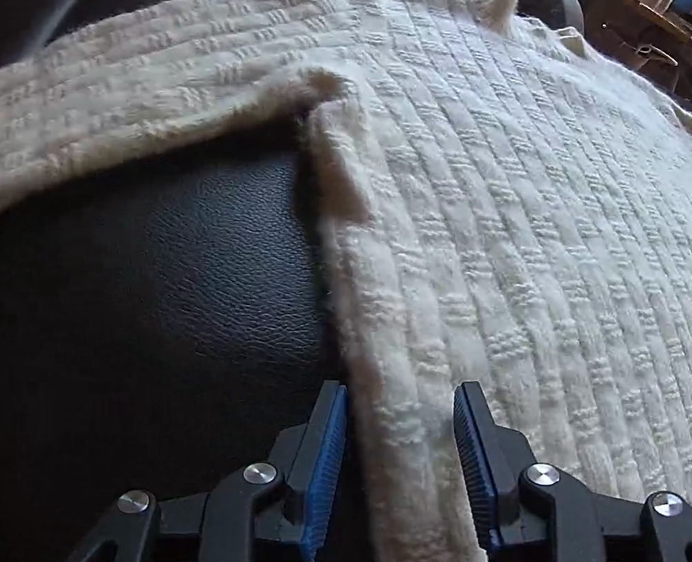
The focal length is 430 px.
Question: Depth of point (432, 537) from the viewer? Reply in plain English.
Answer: From the viewpoint of this photo, point (432, 537) is 10.4 cm away.

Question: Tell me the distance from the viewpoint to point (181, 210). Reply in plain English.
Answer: Point (181, 210) is at a depth of 14.9 cm.

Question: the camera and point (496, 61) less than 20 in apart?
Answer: Yes

